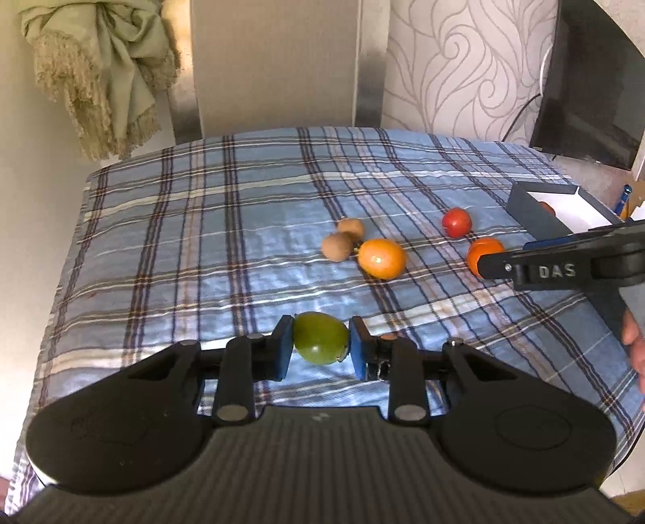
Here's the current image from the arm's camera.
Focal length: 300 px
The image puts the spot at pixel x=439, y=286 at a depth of 23.5 centimeters.
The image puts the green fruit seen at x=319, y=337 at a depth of 14.1 centimeters.
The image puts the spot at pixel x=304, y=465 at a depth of 4.5 centimeters.
